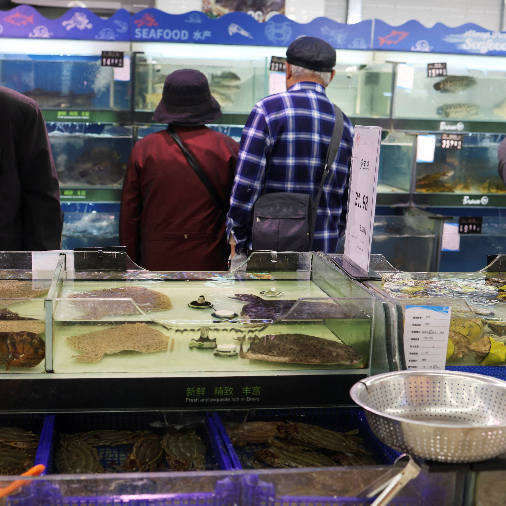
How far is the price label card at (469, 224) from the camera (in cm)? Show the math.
Endpoints: (458, 225), (482, 225)
True size ≈ 19.1 cm
Size in pixels = 482 − 458 = 24 px
Focal length ≈ 610 px
Distance from the camera = focal length × true size ÷ size in pixels = 610 × 19.1 ÷ 24 = 485.5 cm
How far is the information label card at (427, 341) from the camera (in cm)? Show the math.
Endpoints: (427, 305), (427, 368)
True size ≈ 16.1 cm
Size in pixels = 368 − 305 = 63 px
Distance from the camera = focal length × true size ÷ size in pixels = 610 × 16.1 ÷ 63 = 155.9 cm
